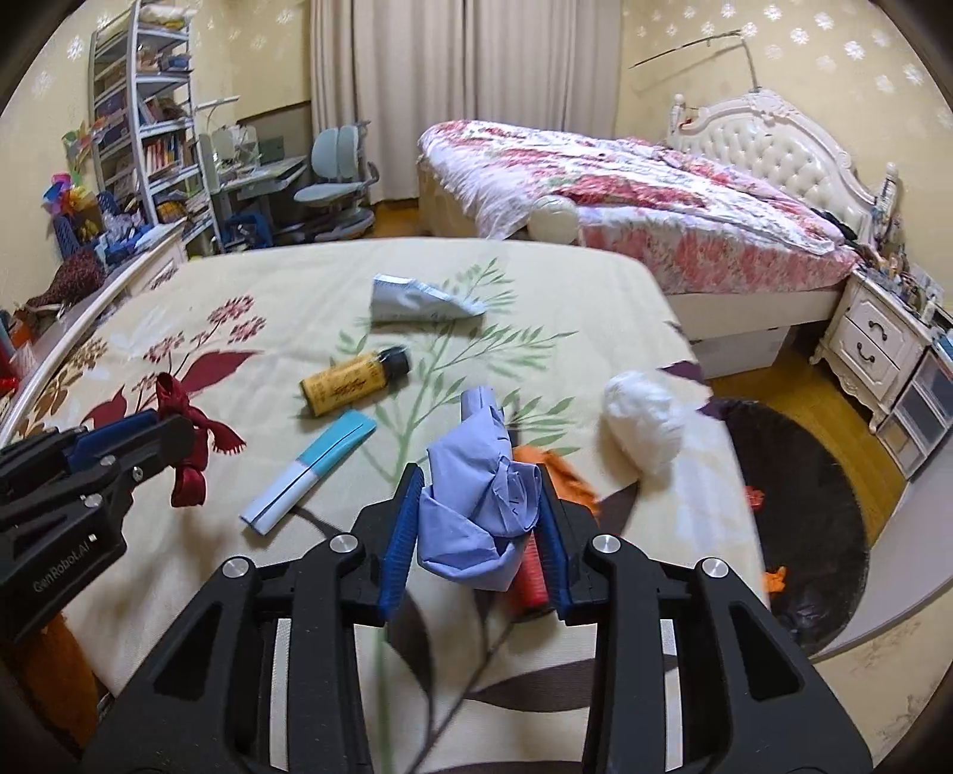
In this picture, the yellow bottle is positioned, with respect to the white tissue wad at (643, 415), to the left.
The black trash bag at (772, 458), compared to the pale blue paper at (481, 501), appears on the right side in the image.
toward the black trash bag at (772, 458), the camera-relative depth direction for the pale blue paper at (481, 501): farther
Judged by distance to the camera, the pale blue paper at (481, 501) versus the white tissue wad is closer.
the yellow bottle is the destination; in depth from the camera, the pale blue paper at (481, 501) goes farther
